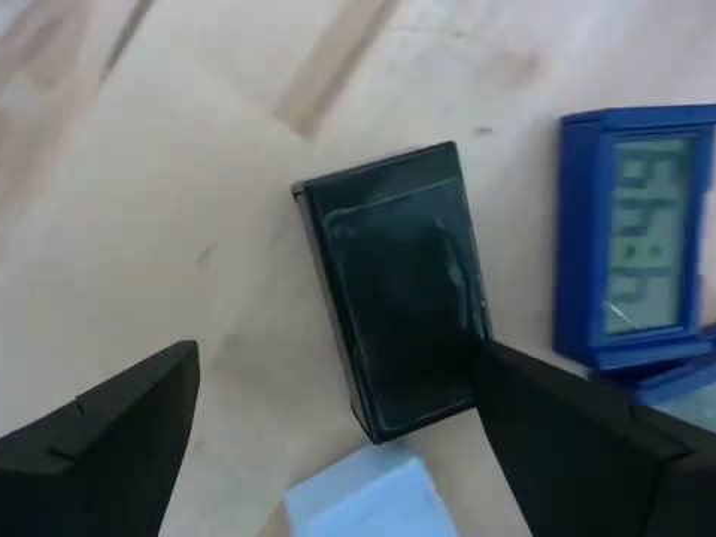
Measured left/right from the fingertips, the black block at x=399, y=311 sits 0.011 m to the right.
